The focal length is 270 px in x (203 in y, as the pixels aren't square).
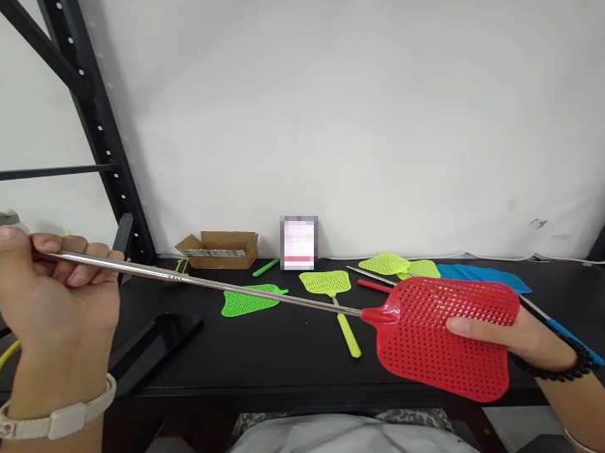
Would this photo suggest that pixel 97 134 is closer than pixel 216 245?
Yes

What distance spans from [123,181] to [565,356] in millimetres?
784

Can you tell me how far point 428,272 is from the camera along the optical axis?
0.56 meters

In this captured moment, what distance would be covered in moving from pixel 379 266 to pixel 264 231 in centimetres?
29.9

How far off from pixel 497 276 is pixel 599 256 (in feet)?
1.17

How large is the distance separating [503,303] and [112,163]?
28.13 inches

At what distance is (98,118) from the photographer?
21.90 inches

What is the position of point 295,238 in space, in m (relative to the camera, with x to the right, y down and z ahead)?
(-0.015, 0.037, 0.656)

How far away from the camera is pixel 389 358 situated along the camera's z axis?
178 millimetres

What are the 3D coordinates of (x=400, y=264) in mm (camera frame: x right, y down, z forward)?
(228, 117, 598)

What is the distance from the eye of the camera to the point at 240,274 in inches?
24.13

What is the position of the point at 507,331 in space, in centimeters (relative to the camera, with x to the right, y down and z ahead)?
(13.8, 9.4, 16.4)

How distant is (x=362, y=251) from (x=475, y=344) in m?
0.50

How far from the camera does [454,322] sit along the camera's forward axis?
17.5 cm

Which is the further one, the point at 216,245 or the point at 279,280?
the point at 216,245

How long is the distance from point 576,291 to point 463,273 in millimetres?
309

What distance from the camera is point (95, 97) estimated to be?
536mm

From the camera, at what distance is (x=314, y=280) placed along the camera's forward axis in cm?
55.8

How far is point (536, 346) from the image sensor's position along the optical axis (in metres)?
0.16

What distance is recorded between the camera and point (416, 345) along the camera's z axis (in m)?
0.18
